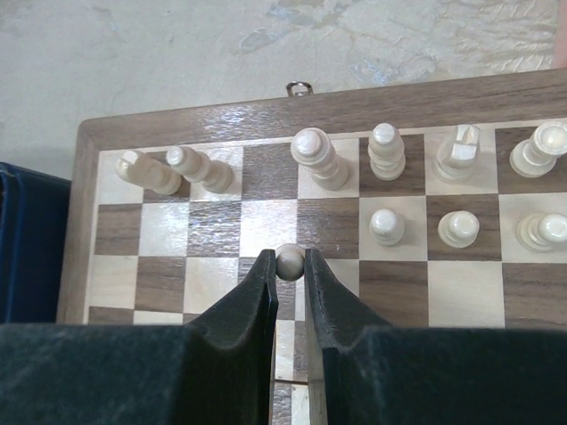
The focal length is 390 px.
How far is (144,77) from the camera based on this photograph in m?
0.267

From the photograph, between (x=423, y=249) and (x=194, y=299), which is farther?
(x=194, y=299)

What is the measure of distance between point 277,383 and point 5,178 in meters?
0.179

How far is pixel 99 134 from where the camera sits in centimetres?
24.0

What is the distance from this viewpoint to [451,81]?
18.1cm

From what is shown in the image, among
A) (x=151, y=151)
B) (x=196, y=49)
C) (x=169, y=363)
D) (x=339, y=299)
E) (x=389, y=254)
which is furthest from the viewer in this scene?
(x=196, y=49)

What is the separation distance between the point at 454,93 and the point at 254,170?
10.4cm

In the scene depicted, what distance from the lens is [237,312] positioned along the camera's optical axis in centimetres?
8.6

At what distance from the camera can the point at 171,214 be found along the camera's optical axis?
21.6 cm

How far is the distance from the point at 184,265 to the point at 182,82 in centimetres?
12.4

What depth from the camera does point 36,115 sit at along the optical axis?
0.961ft

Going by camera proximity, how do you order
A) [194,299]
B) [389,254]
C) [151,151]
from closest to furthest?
[389,254] < [194,299] < [151,151]

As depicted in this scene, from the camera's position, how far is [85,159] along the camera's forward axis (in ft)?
0.788

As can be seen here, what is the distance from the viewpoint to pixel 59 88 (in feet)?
0.951

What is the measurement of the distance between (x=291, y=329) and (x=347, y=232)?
5.3cm

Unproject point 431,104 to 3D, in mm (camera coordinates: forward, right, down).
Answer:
(182, 70, -51)

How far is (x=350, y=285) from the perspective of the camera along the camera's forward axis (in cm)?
18.0

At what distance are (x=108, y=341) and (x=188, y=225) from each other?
0.181 metres

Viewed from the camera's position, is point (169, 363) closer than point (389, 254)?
Yes

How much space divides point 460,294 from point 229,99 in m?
0.173

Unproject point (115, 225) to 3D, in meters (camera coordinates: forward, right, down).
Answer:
(0.226, -0.097, 0.008)

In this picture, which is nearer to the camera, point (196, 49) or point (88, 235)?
point (88, 235)

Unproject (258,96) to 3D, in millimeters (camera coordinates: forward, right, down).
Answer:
(238, -15, -71)
